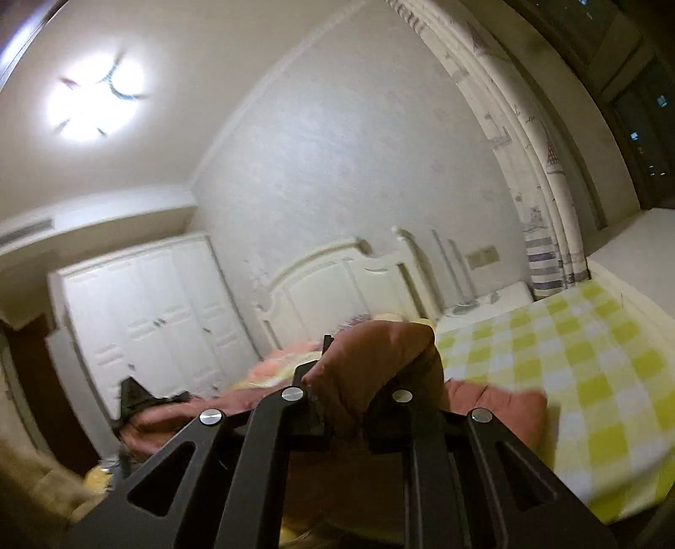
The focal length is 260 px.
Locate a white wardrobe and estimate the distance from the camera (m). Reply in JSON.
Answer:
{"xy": [147, 316], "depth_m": 1.808}

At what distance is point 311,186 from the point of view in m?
1.597

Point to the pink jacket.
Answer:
(379, 359)

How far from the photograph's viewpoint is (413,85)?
1048 millimetres

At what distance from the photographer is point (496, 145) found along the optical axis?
76.2 centimetres

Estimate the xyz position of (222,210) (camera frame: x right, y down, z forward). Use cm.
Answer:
(-105.9, -63.1, 216.1)

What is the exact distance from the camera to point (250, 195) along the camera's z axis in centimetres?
191.0

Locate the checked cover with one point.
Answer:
(581, 379)

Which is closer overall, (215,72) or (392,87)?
(392,87)

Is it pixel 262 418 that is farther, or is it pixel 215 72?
pixel 215 72

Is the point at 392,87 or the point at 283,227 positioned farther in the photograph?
the point at 283,227

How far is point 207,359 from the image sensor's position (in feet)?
6.673

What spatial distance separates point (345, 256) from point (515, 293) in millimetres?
977

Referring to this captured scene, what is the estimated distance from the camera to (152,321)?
1826mm

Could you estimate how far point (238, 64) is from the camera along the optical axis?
1340mm

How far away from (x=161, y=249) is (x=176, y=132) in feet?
3.650

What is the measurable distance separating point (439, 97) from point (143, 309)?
2.634m

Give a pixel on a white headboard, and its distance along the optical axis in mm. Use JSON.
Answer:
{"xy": [337, 287], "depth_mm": 1659}

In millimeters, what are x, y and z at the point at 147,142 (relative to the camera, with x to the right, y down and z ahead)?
(-1693, -1214, 1606)

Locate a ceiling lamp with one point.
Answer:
[95,99]

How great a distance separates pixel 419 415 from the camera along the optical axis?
70 millimetres

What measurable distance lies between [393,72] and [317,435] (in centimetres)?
157.0
